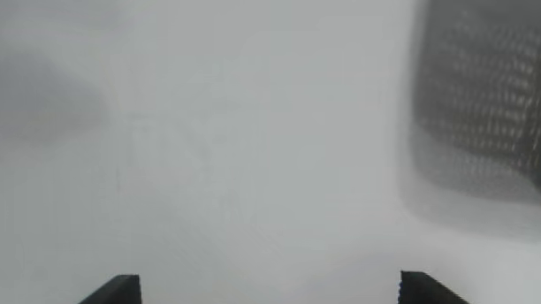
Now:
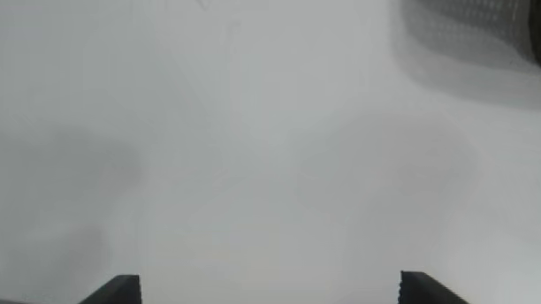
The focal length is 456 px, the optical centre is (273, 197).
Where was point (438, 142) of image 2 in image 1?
[441, 279]
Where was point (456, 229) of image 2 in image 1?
out of view
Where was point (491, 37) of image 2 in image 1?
[507, 170]
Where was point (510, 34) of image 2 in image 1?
[527, 165]
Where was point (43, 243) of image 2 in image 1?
out of view
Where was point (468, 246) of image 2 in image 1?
out of view
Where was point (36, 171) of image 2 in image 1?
out of view
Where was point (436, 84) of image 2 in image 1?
[443, 222]
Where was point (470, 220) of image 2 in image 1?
out of view
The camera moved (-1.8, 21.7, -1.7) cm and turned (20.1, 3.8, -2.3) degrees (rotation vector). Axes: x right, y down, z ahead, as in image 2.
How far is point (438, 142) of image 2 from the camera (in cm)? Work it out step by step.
Match in image 1: (441, 279)
Lens distortion: small
Corrected for the turn = (441, 279) rotated by (-20.1, -3.8, 2.3) degrees = (421, 466)
Disparity in y = 466 - 142 = 324 px
Pixels from centre = 466 - 197 = 269 px
Depth = (focal length · move down - pixels from centre · move ahead) / disparity = (456 · 21.7 - 269 · (-1.7)) / 324 = (9895.2 - (-457.3)) / 324 = 10352.5 / 324 = 32.0 cm
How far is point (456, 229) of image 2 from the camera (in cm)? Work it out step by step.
Match in image 1: out of view, so can't triangulate
Depth by eye ≈ 31.0 cm
